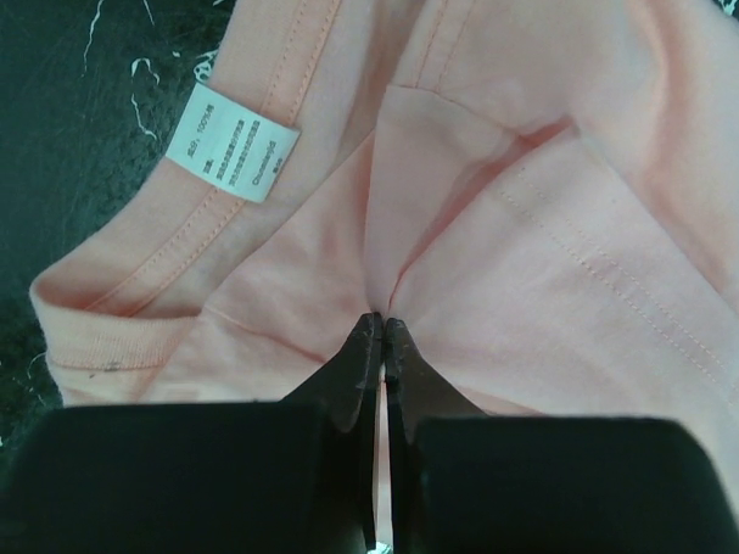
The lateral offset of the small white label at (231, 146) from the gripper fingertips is 4.1 centimetres left.
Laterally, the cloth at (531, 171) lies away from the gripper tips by 4.4 centimetres right.
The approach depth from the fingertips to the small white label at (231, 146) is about 2.6 centimetres.
